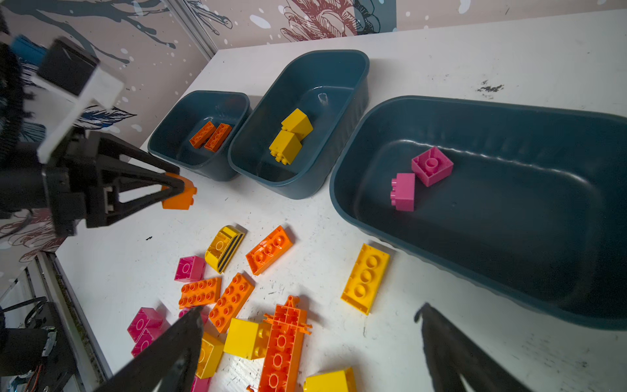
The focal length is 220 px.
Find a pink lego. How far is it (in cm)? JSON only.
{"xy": [432, 166], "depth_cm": 25.6}
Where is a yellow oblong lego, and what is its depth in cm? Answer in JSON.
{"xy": [371, 264], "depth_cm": 24.7}
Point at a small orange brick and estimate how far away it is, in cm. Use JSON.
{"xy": [218, 134], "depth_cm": 48.3}
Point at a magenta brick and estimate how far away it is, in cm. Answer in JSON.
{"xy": [190, 270], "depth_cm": 33.0}
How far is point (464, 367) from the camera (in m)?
0.067
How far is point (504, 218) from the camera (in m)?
0.226
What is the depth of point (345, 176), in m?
0.267
